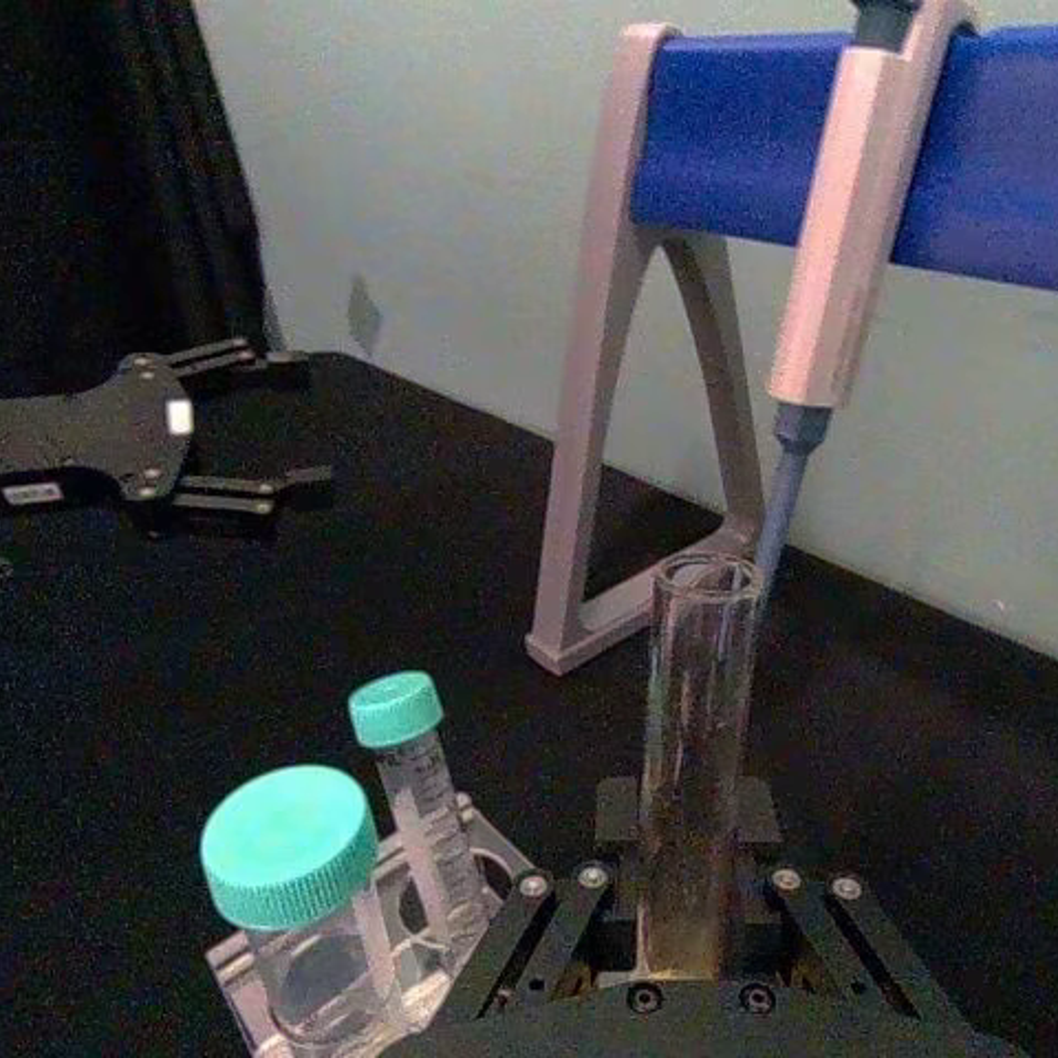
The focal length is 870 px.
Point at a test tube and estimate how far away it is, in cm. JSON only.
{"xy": [675, 754], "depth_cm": 13.6}
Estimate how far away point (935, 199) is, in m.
0.259
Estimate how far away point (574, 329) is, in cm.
37.5
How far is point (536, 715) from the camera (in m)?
0.394
